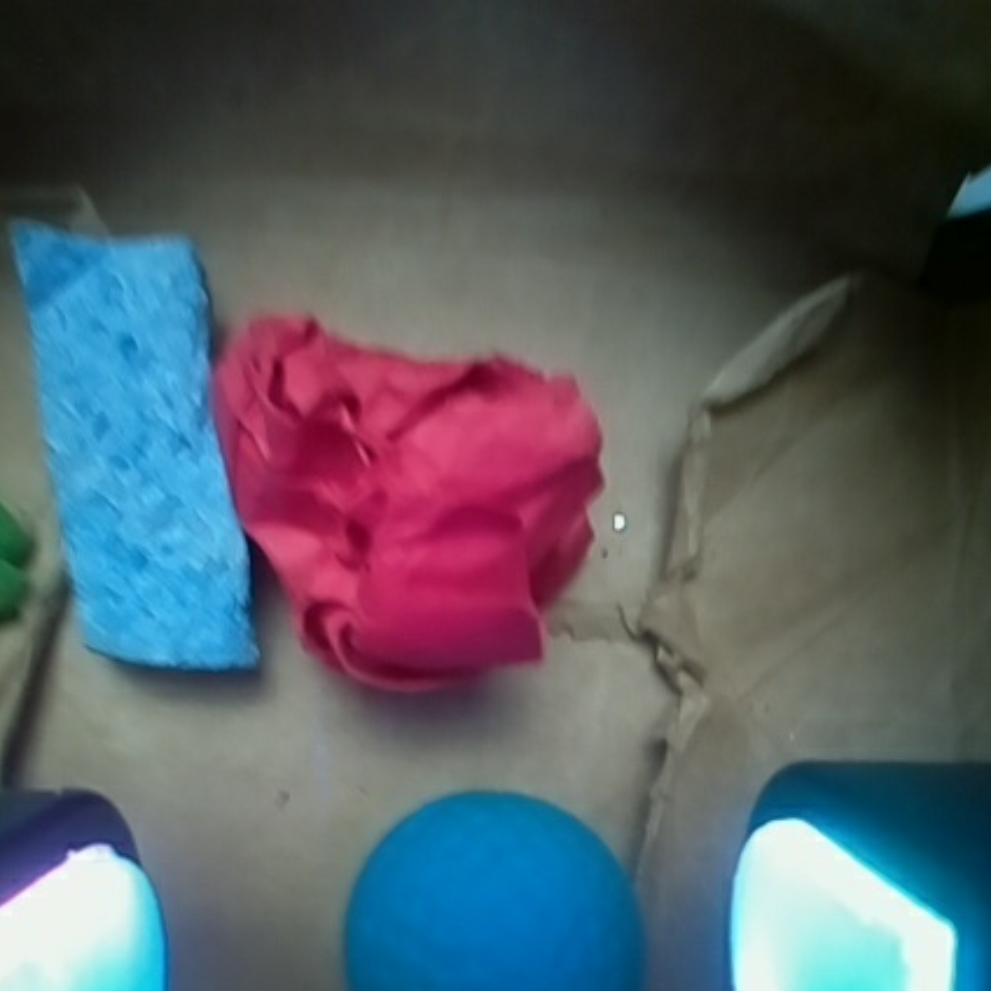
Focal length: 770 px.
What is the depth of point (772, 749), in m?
0.126
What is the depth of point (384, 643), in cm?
9.0
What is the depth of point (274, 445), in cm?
9.4
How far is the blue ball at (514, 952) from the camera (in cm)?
9.7
